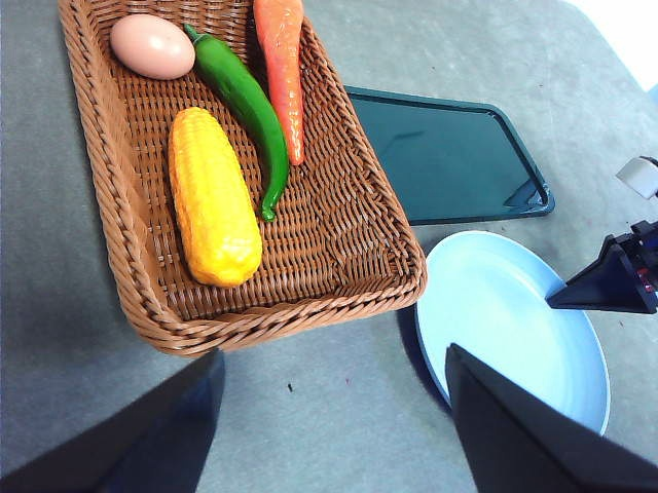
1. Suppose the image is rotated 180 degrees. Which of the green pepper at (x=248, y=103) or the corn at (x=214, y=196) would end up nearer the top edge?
The corn
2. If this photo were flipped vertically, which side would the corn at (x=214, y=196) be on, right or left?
Left
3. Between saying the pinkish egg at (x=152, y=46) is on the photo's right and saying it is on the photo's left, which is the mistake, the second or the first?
The first
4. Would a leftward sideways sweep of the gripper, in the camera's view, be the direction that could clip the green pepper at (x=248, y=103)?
Yes
